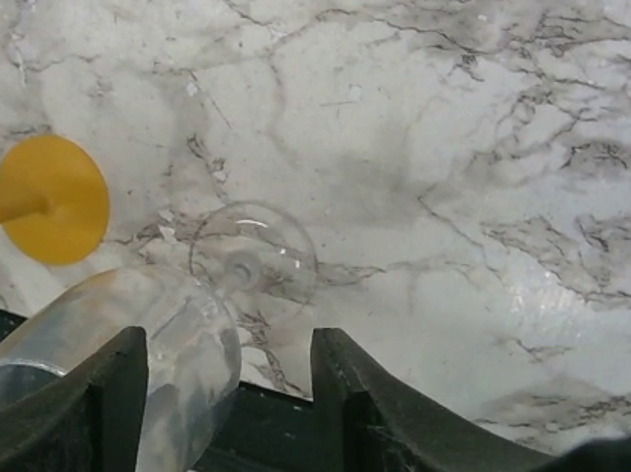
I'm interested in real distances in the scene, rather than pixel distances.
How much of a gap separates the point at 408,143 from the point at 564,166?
70 millimetres

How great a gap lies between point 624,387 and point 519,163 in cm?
12.0

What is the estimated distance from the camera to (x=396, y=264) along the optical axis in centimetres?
30.4

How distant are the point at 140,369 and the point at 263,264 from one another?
0.600ft

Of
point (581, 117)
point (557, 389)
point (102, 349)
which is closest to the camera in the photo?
point (102, 349)

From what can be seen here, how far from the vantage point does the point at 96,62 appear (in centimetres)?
31.0

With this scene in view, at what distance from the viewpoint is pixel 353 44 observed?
28.7 cm

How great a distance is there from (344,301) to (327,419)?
0.632 feet

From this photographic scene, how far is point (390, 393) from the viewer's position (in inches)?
3.88

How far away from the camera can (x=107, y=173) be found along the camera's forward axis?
0.32 meters

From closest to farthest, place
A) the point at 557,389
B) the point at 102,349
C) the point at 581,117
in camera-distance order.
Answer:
the point at 102,349
the point at 581,117
the point at 557,389

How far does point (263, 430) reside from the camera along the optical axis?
334mm

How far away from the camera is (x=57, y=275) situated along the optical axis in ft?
1.11

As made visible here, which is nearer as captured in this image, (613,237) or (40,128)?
(613,237)

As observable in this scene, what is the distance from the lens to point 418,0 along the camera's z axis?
27.9 centimetres

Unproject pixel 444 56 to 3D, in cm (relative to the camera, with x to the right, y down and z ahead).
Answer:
(5.8, -8.1, 28.2)

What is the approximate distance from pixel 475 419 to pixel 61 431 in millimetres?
269

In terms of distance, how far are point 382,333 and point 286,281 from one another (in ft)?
0.18

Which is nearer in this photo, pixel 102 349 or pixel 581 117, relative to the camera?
pixel 102 349

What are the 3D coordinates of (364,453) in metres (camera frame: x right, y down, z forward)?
(0.007, 0.031, 0.086)

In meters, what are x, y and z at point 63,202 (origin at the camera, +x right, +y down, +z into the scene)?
(-0.142, -0.019, 0.325)

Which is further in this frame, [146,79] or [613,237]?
[146,79]

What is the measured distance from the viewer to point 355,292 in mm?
310
